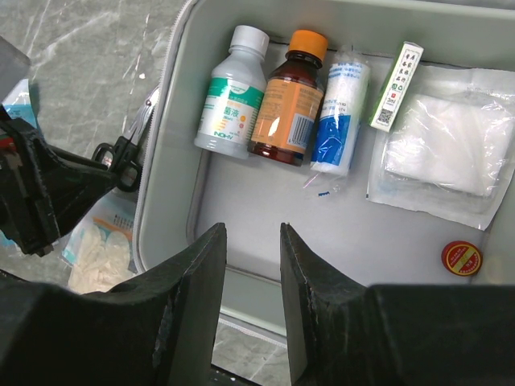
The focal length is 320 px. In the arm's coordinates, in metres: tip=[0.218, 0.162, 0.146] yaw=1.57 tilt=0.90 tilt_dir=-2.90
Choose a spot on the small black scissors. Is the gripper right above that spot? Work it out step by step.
Small black scissors: at (121, 157)
Spot straight below the gripper: (300, 211)
Offset right in the image ≈ -0.181 m
Offset up in the image ≈ 0.050 m
Image right, in the arm's axes = (cos(yaw), sin(yaw)) = (cos(1.57), sin(1.57)) = (0.001, 1.000)
Image up, in the arm's axes = (-sin(yaw), cos(yaw)) = (-1.000, 0.001)
Move = offset right × image right + offset up × image up = -0.181 × (0.001, 1.000) + 0.050 × (-1.000, 0.001) = (-0.050, -0.181) m
Target = tip + move = (0.218, 0.162) + (-0.050, -0.181) = (0.168, -0.019) m
Length of the move = √((-0.050)² + (-0.181)²) = 0.188 m
Lined up (within 0.02 m)? 0.188 ≥ 0.02, so no
